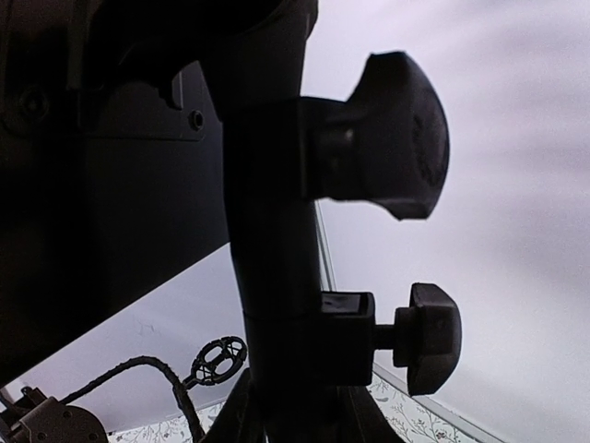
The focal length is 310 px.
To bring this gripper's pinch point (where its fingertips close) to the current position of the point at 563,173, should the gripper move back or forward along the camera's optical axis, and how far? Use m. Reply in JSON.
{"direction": "forward", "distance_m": 0.143}

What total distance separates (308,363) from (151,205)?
55 mm

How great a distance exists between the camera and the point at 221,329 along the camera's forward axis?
0.697m

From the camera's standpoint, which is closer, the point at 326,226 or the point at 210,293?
the point at 210,293

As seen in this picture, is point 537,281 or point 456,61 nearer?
point 537,281

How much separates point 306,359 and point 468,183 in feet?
1.213

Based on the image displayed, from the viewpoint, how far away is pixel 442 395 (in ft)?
1.557

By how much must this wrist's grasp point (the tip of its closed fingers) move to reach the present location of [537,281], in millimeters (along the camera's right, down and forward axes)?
(281, 20, 194)

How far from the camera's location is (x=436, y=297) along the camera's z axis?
0.075m

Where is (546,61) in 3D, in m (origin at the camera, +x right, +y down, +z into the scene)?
(0.248, -0.157, 0.215)

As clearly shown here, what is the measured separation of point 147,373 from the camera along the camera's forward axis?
627 mm

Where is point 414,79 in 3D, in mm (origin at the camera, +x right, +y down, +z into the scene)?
(21, -25, 51)

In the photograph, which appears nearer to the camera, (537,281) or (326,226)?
(537,281)

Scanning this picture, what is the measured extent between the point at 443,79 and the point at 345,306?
380 mm

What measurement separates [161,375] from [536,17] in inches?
36.01

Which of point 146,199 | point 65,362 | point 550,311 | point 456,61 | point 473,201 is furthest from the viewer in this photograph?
point 65,362

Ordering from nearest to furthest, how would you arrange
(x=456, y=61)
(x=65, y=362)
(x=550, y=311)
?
(x=550, y=311) → (x=456, y=61) → (x=65, y=362)

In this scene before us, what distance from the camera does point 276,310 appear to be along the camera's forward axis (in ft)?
0.215

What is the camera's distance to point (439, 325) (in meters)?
0.067

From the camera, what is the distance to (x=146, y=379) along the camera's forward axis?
2.055 feet

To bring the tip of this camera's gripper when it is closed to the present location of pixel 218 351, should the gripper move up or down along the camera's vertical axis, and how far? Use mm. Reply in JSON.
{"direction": "down", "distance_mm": 150}

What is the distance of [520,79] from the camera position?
0.250m

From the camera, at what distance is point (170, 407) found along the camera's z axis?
0.648 m

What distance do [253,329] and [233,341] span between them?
1.431 feet

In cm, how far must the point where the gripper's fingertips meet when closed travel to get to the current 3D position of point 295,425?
2.2

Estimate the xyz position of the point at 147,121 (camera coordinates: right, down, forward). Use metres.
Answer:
(-0.038, -0.025, 0.071)

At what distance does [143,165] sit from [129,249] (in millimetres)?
21
